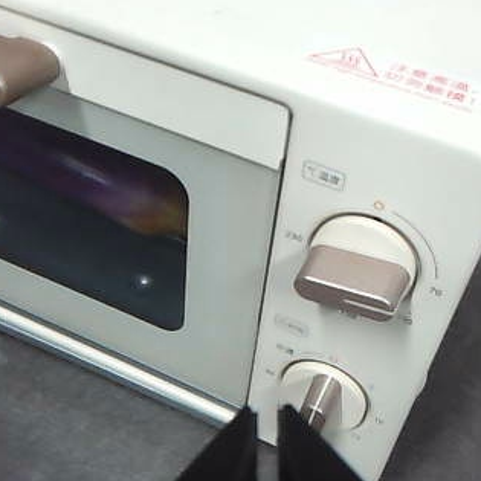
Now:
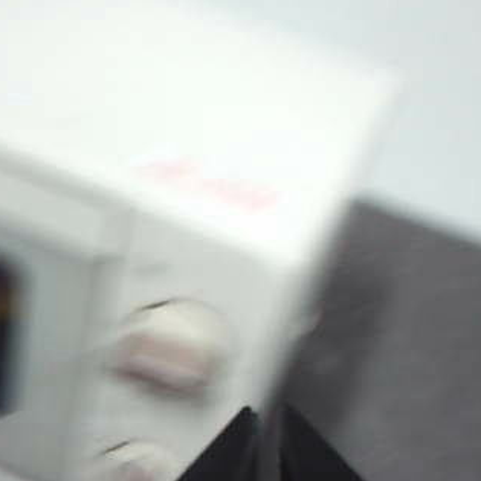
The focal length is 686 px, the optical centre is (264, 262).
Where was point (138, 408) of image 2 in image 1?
[316, 325]
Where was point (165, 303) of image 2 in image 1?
[350, 212]
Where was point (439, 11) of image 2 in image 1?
out of view
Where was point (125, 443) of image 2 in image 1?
[302, 360]
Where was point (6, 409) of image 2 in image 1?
[180, 324]
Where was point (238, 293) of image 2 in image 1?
[439, 201]
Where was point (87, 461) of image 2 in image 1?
[262, 376]
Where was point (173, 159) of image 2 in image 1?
[355, 43]
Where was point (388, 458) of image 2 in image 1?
out of view
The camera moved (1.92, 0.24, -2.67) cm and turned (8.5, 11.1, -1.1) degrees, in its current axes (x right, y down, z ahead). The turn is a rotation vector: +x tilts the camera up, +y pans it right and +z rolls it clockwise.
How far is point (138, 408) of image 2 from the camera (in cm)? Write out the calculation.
In image 1: (316, 325)
Lens distortion: small
Without the rotation = (316, 325) rotated by (-8.5, -11.1, 1.1) degrees = (180, 430)
Shift in x = 180 - 138 = 42 px
Pixels from centre = 180 - 264 = -84 px
Depth = (focal length · move right - pixels from centre · move ahead) / shift = (686 · 1.92 - (-84) · (-2.67)) / 42 = (1317.12 - 224.28) / 42 = 1092.84 / 42 = 26.0 cm
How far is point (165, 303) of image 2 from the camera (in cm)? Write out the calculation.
In image 1: (350, 212)
Lens distortion: small
Without the rotation = (350, 212) rotated by (-8.5, -11.1, 1.1) degrees = (216, 315)
Shift in x = 216 - 165 = 51 px
Pixels from centre = 216 - 264 = -48 px
Depth = (focal length · move right - pixels from centre · move ahead) / shift = (686 · 1.92 - (-48) · (-2.67)) / 51 = (1317.12 - 128.16) / 51 = 1188.96 / 51 = 23.3 cm
